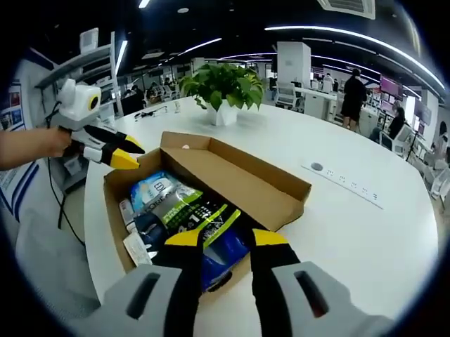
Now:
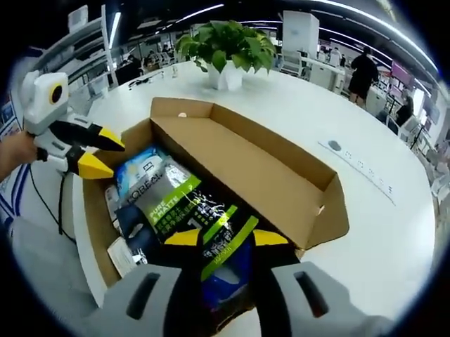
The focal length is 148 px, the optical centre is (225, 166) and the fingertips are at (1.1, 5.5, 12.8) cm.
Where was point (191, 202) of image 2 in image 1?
[194, 206]
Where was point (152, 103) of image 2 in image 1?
[162, 136]
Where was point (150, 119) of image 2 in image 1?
[160, 149]
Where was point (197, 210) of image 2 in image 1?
[197, 210]
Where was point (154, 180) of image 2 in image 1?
[167, 196]
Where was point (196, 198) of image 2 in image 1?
[198, 203]
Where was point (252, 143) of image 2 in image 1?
[242, 169]
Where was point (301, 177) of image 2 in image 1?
[282, 192]
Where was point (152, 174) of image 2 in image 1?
[166, 192]
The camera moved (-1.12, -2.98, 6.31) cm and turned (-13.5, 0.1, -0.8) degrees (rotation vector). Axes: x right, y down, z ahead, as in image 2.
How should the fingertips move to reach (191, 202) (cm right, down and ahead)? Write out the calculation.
In image 1: (194, 206)
Lens distortion: small
With the camera's turn undone = (194, 206) rotated by (13.5, -0.1, 0.8) degrees = (194, 170)
Parallax in y = 170 - 202 = -32 px
Pixels from centre = 170 - 166 = 4 px
Depth = (focal length * move down - pixels from centre * move ahead) / parallax = (148 * (-2.98) - 4 * 6.31) / (-32) = (-441.04 - 25.24) / (-32) = -466.28 / (-32) = 14.6 cm
Right of the camera ≈ -3.5 cm
Down from the camera ≈ 3.7 cm
From the fingertips = (right, down, depth) - fingertips = (-3.5, 3.7, 14.6) - (1.1, 5.5, 12.8) = (-4.6, -1.8, 1.8) cm
Between the fingers? no
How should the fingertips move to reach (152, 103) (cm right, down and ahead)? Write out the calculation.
In image 1: (162, 136)
Lens distortion: too large to triangulate
Estimated depth ≈ 22.9 cm
Right of the camera ≈ -13.2 cm
Down from the camera ≈ -11.4 cm
From the fingertips = (right, down, depth) - fingertips = (-13.2, -11.4, 22.9) - (1.1, 5.5, 12.8) = (-14.3, -16.9, 10.1) cm
Between the fingers? no
